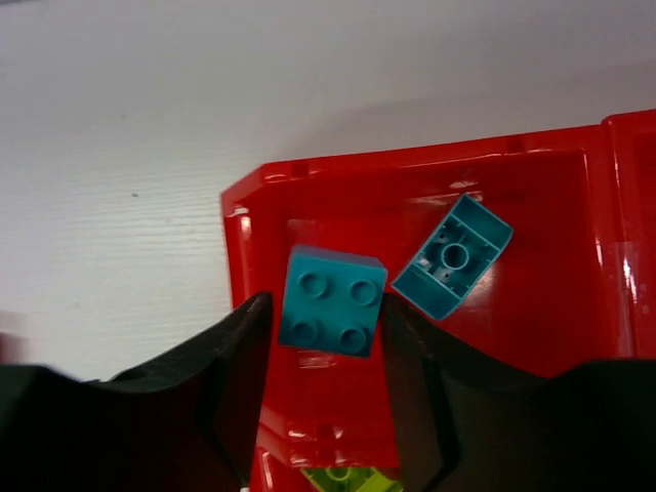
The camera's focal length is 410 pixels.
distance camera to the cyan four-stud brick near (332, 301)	133 millimetres
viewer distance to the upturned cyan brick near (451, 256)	199 millimetres
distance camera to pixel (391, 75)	247 millimetres
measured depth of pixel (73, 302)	270 millimetres
